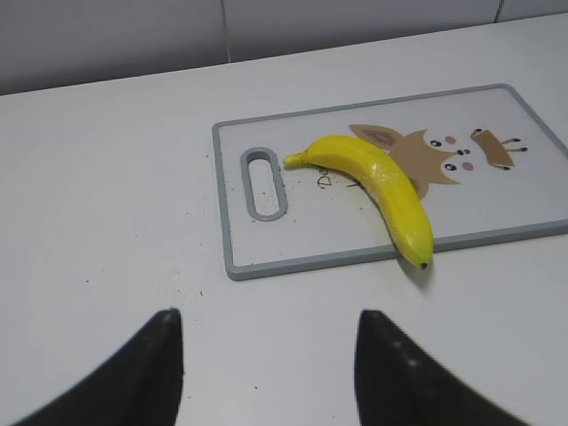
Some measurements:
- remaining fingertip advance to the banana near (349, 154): 14.6 inches.
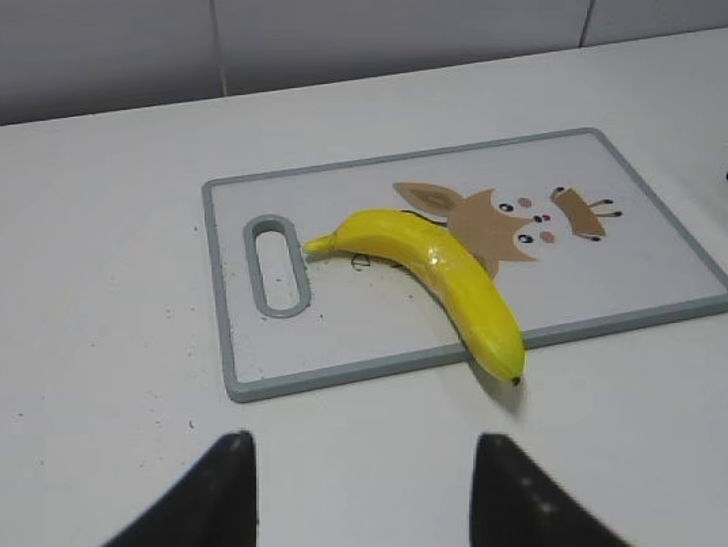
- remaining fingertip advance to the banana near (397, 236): 14.5 inches.
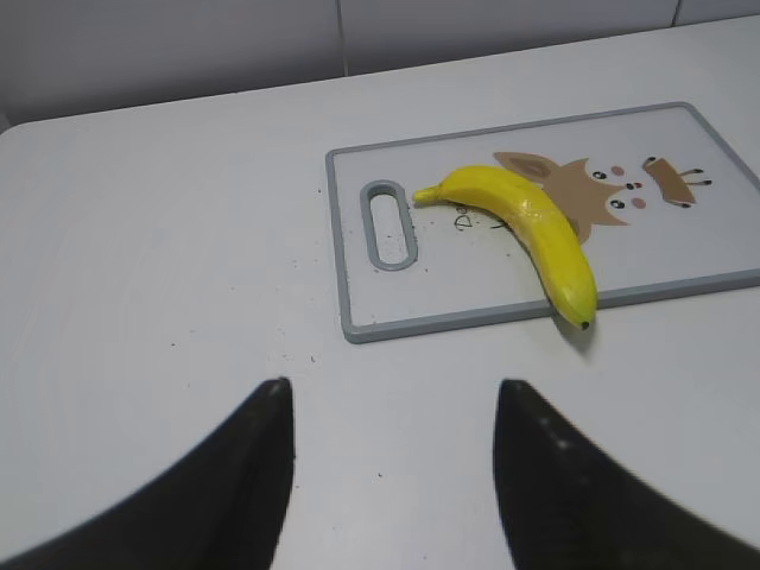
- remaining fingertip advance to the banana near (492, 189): 14.6 inches.
